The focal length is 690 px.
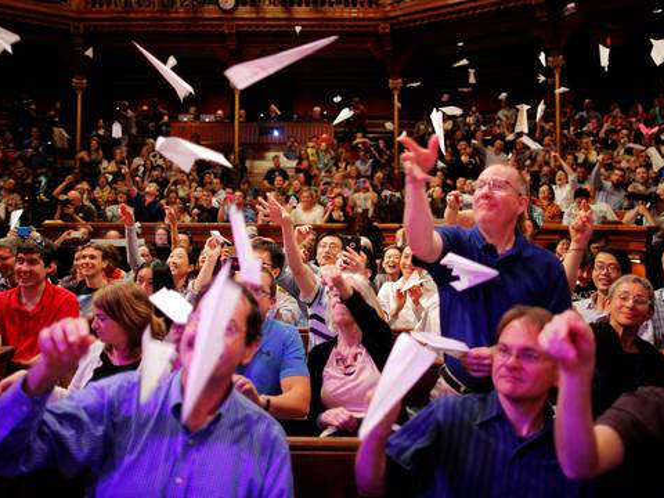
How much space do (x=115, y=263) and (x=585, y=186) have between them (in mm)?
5343

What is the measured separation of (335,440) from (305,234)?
2.51 m

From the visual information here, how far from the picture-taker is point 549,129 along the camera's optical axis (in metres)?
10.6

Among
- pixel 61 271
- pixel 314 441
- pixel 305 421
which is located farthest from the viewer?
pixel 61 271

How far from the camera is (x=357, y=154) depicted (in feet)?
41.6

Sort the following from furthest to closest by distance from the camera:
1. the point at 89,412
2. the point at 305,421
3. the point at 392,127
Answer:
the point at 392,127
the point at 305,421
the point at 89,412

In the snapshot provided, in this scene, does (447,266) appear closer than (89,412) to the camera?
No

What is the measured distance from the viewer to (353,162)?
38.9 ft

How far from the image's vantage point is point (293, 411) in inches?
91.5

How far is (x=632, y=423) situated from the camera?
147cm

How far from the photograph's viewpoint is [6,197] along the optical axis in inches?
351

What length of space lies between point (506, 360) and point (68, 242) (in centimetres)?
594

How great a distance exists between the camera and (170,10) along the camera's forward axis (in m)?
12.1

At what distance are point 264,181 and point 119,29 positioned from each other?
3.79 meters

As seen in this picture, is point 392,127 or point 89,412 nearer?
point 89,412

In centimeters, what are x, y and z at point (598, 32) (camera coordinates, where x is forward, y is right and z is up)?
(1203, 467, 380)

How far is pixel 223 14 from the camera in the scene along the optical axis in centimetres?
1208

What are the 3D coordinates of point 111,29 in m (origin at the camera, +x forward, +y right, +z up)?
(12.13, -3.85, 3.82)

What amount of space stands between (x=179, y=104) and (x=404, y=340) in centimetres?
1466

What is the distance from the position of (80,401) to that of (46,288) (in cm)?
204

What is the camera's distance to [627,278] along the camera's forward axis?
9.10ft

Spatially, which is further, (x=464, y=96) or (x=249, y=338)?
(x=464, y=96)

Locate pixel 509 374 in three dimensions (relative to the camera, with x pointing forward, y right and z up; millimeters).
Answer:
(1515, 392, -276)
